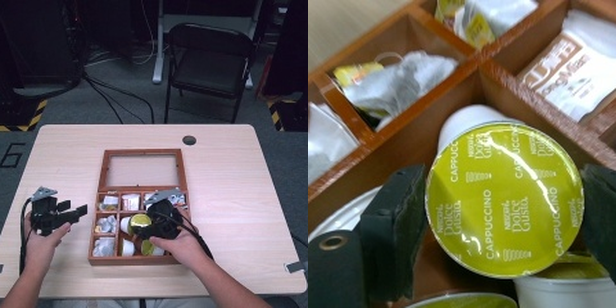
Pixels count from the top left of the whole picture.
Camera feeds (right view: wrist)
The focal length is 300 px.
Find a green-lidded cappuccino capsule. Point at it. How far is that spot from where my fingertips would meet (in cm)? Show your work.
Where the fingertips would meet: pixel (500, 182), depth ≈ 11.2 cm
Green-lidded cappuccino capsule: pixel (503, 198), depth ≈ 8.8 cm
Ahead = object depth - fingertip depth = 8.8 - 11.2 = -2.4 cm
Right of the fingertips ≈ -0.1 cm
Down from the fingertips ≈ 0.3 cm
Distance = √(ahead² + right² + down²) = √((-2.4)² + (-0.1)² + 0.3²) = 2.4 cm
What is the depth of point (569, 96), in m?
0.141
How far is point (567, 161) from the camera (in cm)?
8.8
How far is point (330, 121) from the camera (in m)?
0.146
